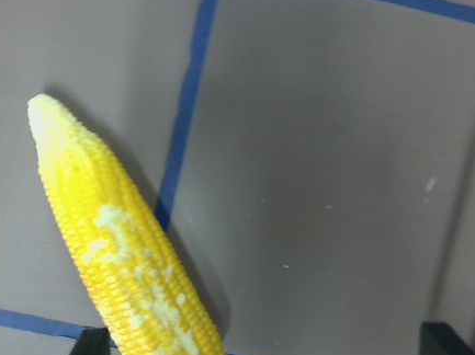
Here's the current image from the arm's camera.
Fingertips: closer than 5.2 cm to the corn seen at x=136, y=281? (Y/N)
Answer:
N
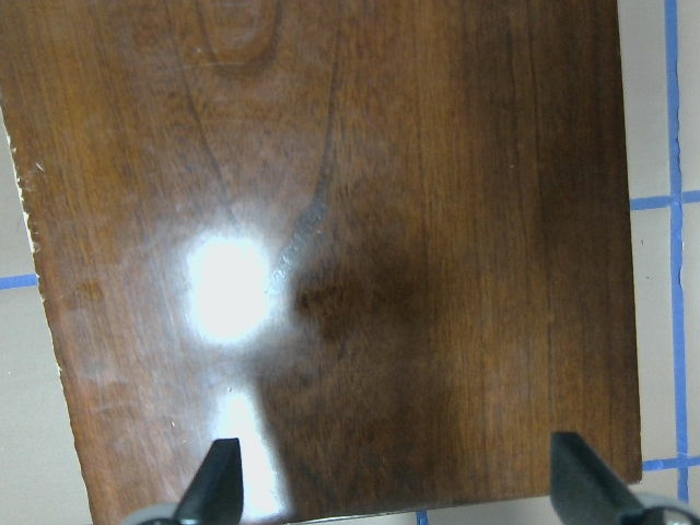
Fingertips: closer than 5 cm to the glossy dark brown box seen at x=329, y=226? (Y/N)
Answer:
N
